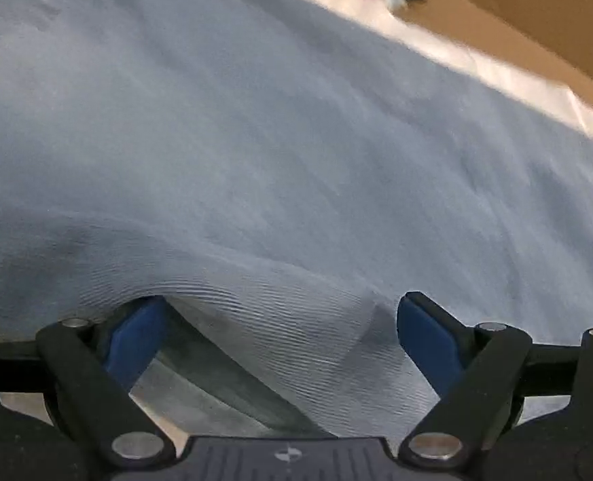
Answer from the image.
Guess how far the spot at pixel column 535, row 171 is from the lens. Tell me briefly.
Depth: 0.277 metres.

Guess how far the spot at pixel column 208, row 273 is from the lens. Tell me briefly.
Depth: 0.129 metres.

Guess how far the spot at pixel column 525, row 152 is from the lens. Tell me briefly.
Depth: 0.284 metres.

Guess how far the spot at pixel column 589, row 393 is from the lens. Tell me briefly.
Depth: 0.067 metres.

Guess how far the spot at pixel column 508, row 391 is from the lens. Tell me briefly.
Depth: 0.073 metres.

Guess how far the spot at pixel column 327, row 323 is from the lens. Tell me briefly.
Depth: 0.138 metres.

